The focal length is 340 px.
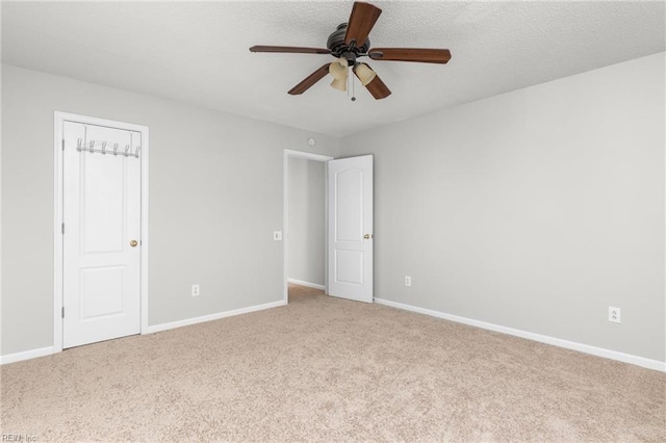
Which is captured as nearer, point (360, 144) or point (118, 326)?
point (118, 326)

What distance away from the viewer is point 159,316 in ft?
11.7

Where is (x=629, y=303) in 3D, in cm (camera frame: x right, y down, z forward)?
(237, 65, 276)

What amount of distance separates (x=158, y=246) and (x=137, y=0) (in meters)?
2.31

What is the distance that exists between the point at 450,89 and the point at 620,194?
1.69 m

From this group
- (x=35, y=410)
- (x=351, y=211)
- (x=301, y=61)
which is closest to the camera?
(x=35, y=410)

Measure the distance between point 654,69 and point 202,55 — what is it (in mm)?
3453

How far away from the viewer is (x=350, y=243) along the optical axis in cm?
491

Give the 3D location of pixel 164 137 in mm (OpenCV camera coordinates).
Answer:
(-1759, -877, 3607)

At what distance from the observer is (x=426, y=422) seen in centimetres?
195

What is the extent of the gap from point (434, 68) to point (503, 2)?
874mm

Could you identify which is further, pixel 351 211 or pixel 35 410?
pixel 351 211

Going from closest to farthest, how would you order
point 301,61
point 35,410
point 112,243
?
point 35,410 < point 301,61 < point 112,243

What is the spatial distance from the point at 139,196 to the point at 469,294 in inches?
142

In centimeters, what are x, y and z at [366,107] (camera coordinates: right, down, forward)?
(38, -129, 389)

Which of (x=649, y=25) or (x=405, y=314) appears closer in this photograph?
(x=649, y=25)

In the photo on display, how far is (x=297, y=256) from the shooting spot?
20.3ft

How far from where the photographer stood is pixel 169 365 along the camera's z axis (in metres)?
2.71

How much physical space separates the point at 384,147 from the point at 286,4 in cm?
281

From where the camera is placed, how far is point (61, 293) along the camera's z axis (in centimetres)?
304

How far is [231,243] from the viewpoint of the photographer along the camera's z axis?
411cm

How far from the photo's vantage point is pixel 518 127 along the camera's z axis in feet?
11.0

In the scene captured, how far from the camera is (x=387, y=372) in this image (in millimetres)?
2570
